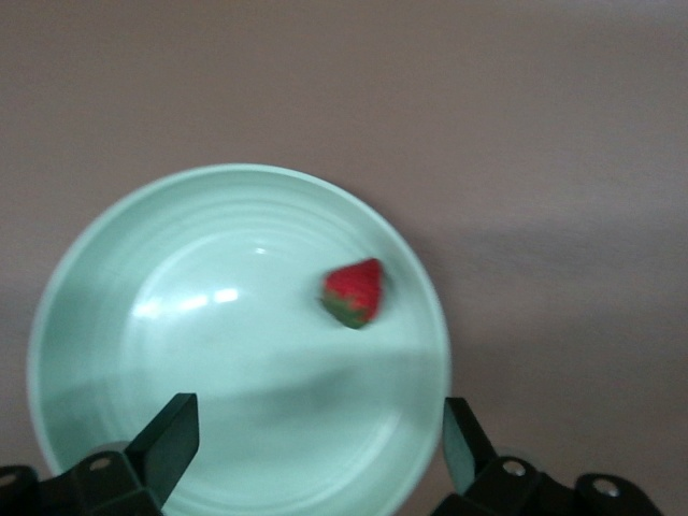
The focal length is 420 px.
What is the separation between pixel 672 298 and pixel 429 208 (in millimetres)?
149

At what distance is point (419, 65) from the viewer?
232 millimetres

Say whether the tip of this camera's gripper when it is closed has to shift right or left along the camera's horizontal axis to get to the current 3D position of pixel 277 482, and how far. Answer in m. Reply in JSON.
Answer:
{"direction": "left", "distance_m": 0.026}

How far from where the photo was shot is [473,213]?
23.0 cm

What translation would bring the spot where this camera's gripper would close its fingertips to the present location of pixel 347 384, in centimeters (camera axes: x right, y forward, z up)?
(1.1, 5.7, -0.2)

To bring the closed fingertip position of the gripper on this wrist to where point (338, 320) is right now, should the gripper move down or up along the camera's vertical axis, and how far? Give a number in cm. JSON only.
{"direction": "up", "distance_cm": 3.1}

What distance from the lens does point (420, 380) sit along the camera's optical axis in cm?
21.0

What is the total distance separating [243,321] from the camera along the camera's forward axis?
220 mm

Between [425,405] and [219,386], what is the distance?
4.21 inches

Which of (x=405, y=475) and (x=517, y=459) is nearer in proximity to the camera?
(x=517, y=459)

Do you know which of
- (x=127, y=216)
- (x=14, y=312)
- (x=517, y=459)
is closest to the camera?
(x=517, y=459)

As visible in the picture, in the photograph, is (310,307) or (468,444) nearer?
(468,444)

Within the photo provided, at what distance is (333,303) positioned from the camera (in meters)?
0.199

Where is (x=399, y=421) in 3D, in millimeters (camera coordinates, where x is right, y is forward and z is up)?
(27, 213, -82)

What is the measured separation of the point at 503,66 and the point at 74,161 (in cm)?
24.3

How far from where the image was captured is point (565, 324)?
23.1 cm

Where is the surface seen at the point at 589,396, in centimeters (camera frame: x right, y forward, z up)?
(13.5, 23.1, -7.5)

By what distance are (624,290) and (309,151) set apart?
0.635 ft

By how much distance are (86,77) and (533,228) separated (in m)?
0.260

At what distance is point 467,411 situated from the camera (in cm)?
13.7

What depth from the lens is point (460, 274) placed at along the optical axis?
0.753 ft

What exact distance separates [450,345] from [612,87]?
0.572 ft

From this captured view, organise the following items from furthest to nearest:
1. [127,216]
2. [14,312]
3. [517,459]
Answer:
[14,312] > [127,216] > [517,459]

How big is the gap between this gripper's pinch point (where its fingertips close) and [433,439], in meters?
0.068

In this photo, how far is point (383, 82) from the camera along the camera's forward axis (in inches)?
9.09

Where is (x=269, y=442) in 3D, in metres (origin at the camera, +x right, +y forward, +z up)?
(-0.041, 0.219, -0.095)

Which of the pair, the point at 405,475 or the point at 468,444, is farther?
the point at 405,475
